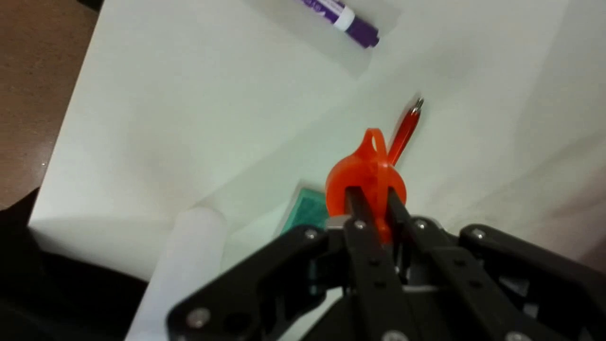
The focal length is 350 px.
The camera sees the orange lid @ x=361, y=167 at a depth of 16.1 cm.
Measured from the camera, the spot at x=459, y=222 is 39.7 cm away.
The straight-line distance between the spot at x=459, y=222 and the orange lid @ x=361, y=167 is 28.6 cm.
Of the spot at x=215, y=34 and the spot at x=352, y=166, the more remote from the camera is the spot at x=215, y=34.
The spot at x=175, y=155 sits 33.4 cm from the camera.
From the lens, the spot at x=102, y=141 is about 32.2 cm away.
